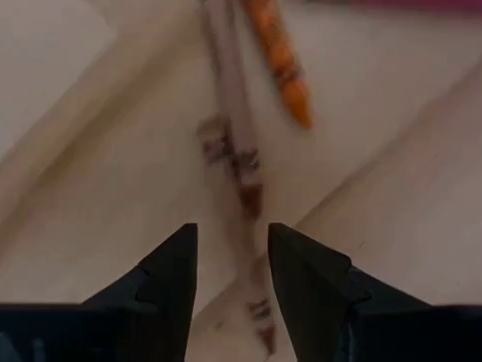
remaining end effector advance to the orange crayon at (280, 60) (mm)	21
TCP aim correction toward the orange crayon at (280, 60) (mm)	14 to the right, then 57 up
the pale brown crayon at (237, 205) distance from fingertips (mm)	17
